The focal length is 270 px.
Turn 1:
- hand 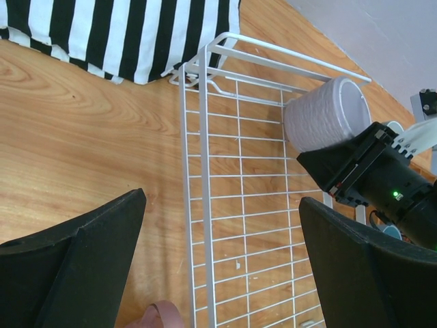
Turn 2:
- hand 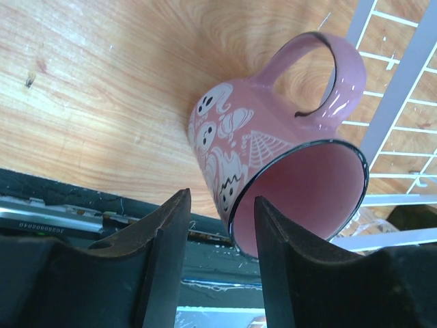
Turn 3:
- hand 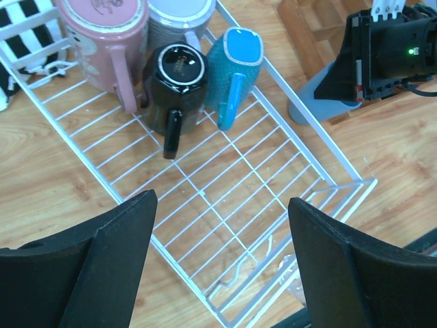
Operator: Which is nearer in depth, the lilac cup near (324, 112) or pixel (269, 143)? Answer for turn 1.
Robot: the lilac cup near (324, 112)
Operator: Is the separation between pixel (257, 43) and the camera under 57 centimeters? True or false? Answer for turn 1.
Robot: true
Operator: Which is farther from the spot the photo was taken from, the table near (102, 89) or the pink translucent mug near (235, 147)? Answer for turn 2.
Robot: the table
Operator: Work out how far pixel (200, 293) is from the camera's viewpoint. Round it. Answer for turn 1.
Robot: around 36 centimeters
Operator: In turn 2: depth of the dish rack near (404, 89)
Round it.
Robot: around 14 centimeters
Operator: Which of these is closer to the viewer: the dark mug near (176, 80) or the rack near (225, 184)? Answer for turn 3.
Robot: the dark mug
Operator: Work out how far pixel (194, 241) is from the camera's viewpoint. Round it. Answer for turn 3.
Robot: around 39 centimeters
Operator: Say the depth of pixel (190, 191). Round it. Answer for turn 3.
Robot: around 41 centimeters
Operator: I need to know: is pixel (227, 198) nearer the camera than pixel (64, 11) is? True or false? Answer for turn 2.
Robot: true
